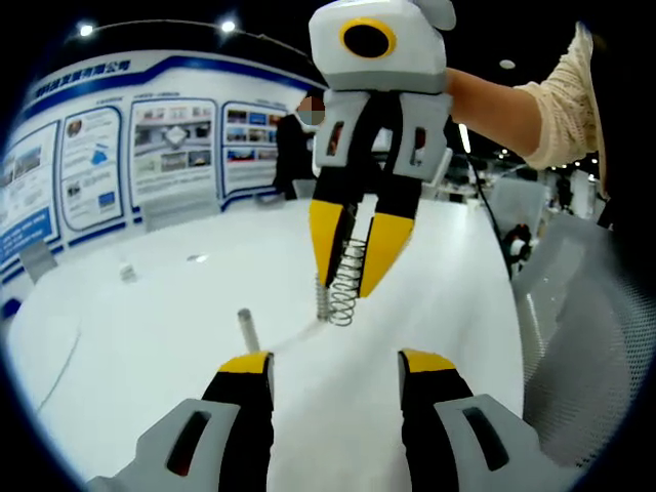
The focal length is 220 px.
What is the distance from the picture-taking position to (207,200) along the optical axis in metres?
0.951

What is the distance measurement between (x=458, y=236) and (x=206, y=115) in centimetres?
229.8

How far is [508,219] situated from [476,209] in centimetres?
23.9

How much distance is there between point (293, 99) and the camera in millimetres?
2306

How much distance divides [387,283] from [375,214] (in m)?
0.236

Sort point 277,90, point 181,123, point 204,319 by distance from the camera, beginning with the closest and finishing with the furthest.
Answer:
point 204,319 → point 181,123 → point 277,90

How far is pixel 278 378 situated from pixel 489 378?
0.633 ft

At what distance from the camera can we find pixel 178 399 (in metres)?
0.117

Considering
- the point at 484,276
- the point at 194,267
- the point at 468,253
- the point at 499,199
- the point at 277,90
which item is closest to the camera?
the point at 484,276

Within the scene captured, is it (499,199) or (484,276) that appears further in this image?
(499,199)

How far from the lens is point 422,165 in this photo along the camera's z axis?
0.324ft

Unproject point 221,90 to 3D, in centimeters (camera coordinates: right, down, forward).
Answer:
(-114.5, -167.6, 157.9)

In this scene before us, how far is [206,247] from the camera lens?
0.493m

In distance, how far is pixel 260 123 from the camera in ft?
6.822

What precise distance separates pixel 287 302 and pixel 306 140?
146.3 cm

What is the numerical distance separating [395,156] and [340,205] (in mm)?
40

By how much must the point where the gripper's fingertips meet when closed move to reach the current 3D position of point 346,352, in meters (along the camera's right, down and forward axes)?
(0.011, 0.038, 0.078)

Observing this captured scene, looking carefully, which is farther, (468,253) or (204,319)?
(468,253)

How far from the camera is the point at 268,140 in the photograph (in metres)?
2.219

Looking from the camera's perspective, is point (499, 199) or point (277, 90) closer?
point (499, 199)

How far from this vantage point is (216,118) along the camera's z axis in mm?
1660

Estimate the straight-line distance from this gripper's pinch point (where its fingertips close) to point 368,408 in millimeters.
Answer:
67

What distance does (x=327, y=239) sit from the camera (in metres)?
0.117

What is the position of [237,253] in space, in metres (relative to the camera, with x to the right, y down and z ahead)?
(-0.210, 0.004, 0.451)

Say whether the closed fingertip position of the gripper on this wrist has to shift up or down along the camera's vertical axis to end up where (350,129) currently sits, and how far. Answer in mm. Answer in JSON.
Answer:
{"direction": "up", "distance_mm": 131}

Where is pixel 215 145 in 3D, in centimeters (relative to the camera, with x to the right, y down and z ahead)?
(-115.8, -106.5, 175.3)

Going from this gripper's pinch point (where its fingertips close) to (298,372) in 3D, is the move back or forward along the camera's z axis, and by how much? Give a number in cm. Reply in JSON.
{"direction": "forward", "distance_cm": 5.2}
